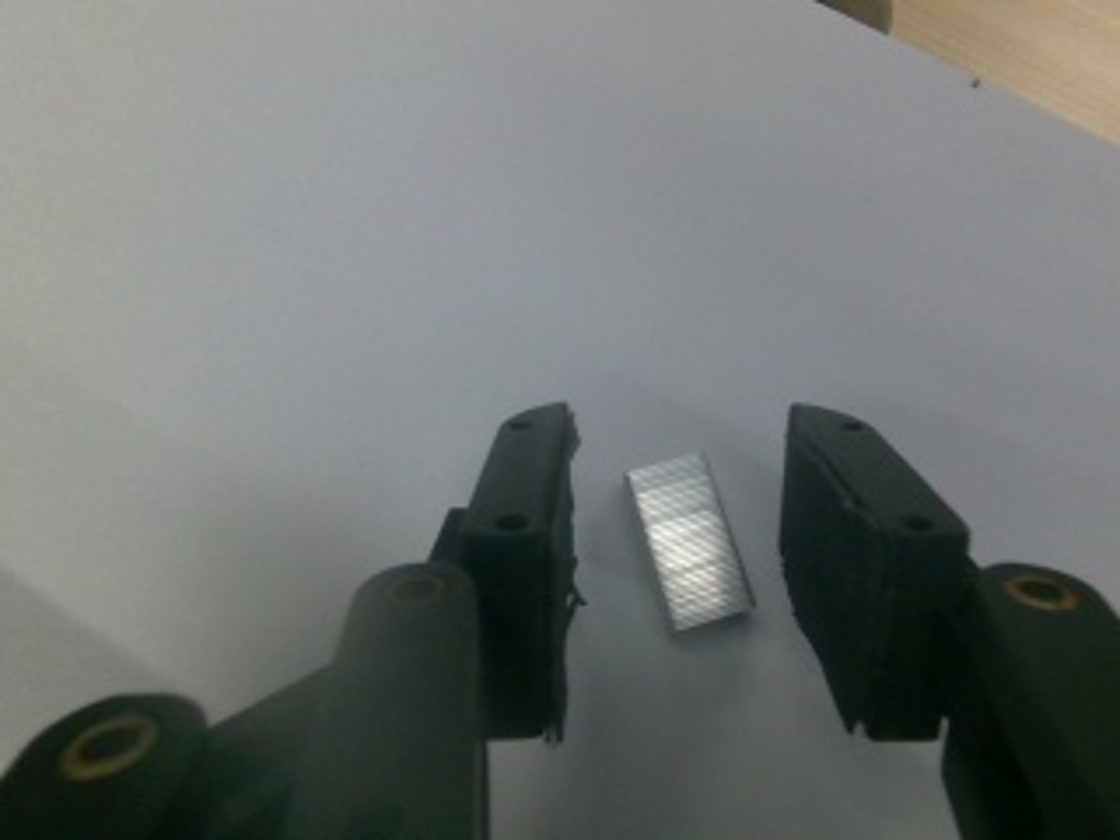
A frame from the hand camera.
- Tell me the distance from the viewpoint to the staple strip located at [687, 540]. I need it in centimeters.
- 11.0cm
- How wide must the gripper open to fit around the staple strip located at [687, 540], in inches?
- 0.5in
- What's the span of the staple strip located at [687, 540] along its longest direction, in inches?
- 0.9in
